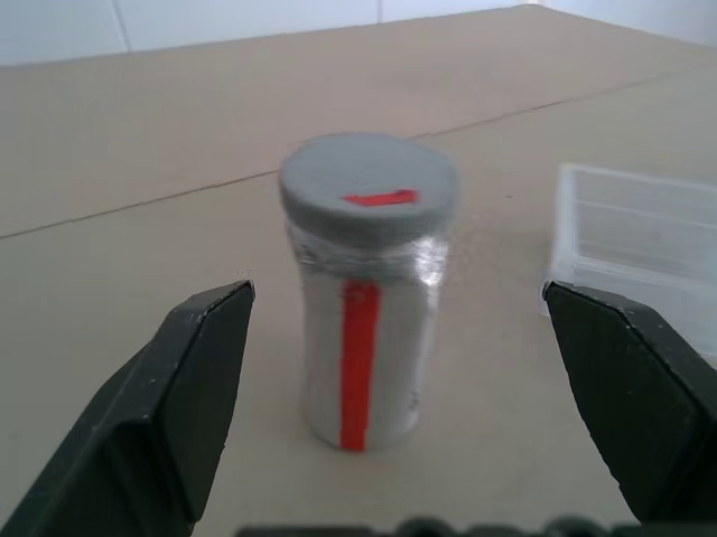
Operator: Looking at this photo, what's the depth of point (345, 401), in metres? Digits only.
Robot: 0.151
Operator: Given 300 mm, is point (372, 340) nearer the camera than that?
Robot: Yes.
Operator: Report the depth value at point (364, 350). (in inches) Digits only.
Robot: 5.4
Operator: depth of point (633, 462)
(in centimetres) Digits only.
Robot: 7.1
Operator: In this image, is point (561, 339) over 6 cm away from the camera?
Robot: Yes.
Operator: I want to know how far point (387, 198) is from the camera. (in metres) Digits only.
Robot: 0.115
